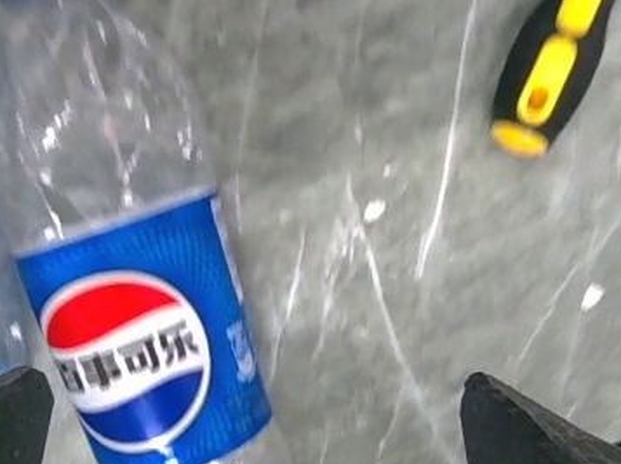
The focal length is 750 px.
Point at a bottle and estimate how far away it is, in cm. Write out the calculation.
Pixel: (103, 178)
Edges: (23, 279), (222, 227)
Size in pixels = sqrt((222 - 23)^2 + (279 - 227)^2) = 206 px
True size ≈ 6.0 cm
Depth = focal length * true size / size in pixels = 750 * 6.0 / 206 = 21.8 cm
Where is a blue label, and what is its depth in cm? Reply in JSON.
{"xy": [134, 287], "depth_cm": 21.1}
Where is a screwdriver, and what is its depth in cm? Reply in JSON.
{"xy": [554, 58], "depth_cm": 25.2}
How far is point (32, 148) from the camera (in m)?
0.210
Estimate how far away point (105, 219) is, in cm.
21.2
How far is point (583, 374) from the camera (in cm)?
32.2
